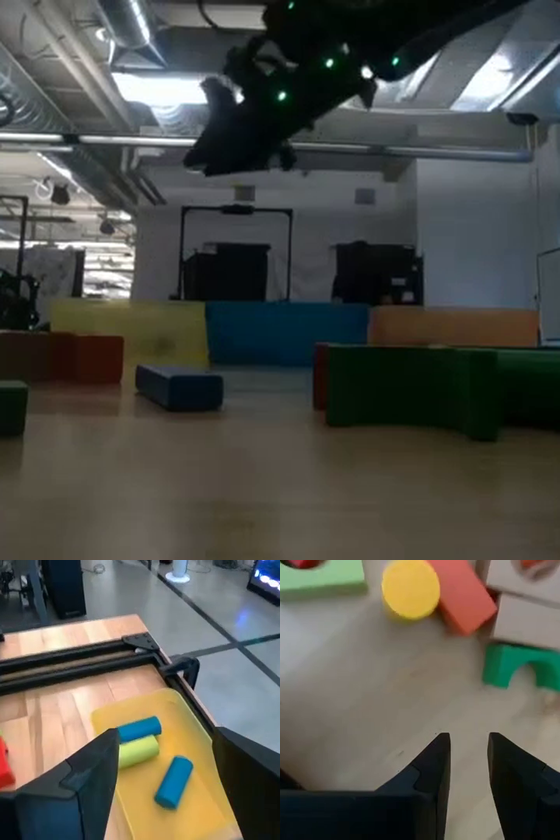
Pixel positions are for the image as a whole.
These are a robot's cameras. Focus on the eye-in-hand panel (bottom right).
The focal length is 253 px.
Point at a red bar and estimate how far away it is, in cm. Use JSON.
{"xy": [459, 595], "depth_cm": 15.9}
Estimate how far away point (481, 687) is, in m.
0.210
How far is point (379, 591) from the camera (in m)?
0.176
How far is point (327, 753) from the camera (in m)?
0.198
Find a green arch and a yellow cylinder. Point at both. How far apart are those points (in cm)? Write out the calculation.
Green arch: pixel (551, 669), depth ≈ 19.0 cm
Yellow cylinder: pixel (411, 589), depth ≈ 12.4 cm
Difference across the image ≈ 10.4 cm
Depth difference = 19.0 − 12.4 = 6.6 cm
Distance = √(difference across the image² + depth difference²) = √(10.4² + 6.6²) = 12.3 cm
